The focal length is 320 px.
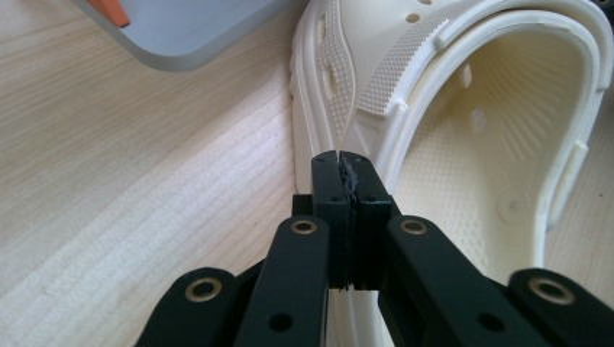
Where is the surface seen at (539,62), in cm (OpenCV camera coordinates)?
(10.9, -5.2, 14.6)

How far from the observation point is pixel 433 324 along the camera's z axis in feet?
0.177

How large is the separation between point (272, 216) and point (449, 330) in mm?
113

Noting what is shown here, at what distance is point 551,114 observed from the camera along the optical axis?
0.154 meters

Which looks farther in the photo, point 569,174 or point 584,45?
point 569,174

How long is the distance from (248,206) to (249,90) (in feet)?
0.219

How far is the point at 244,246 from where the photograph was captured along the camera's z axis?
14.5cm

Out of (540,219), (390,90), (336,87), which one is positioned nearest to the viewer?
(390,90)

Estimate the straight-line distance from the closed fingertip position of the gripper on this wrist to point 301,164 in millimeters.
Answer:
50

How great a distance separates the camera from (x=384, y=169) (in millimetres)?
105

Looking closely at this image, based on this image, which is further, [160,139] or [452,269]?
[160,139]

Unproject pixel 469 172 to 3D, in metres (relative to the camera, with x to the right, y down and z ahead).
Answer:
(0.098, -0.001, 0.188)

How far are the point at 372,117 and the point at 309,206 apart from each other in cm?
4.2

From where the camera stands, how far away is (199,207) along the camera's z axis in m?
0.146

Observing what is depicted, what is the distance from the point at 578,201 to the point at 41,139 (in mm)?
323

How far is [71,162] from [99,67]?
0.052m

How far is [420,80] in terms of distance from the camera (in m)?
0.105

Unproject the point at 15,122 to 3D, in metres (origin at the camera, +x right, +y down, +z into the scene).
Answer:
(-0.128, -0.023, 0.137)

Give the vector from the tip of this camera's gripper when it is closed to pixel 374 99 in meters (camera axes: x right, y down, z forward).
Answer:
(0.014, -0.028, 0.000)

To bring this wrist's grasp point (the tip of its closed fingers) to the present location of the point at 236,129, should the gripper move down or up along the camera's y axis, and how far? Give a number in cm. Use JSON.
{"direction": "up", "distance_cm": 2.5}

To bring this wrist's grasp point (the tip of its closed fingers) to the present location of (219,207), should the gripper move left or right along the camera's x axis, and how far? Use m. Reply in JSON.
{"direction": "left", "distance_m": 0.051}

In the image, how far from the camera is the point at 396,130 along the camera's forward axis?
101 millimetres

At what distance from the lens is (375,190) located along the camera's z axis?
85 mm

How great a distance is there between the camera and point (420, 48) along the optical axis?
0.101m

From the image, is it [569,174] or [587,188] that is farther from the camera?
[587,188]

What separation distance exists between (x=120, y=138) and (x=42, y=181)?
0.035 meters

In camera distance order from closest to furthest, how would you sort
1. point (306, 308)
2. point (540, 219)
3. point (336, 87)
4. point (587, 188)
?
point (306, 308) → point (336, 87) → point (540, 219) → point (587, 188)
